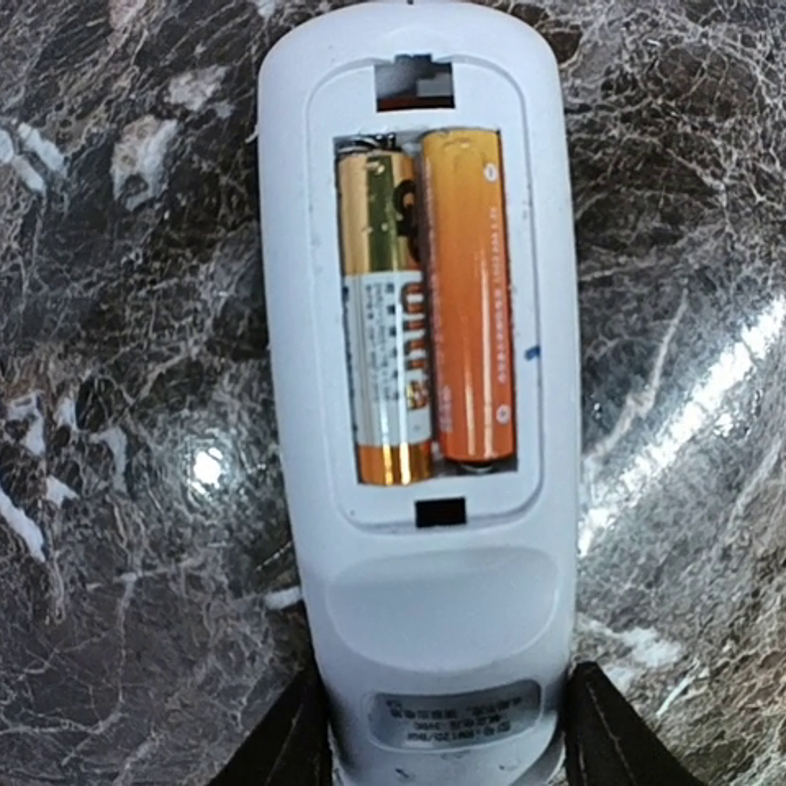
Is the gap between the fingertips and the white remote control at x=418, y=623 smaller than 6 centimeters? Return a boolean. True
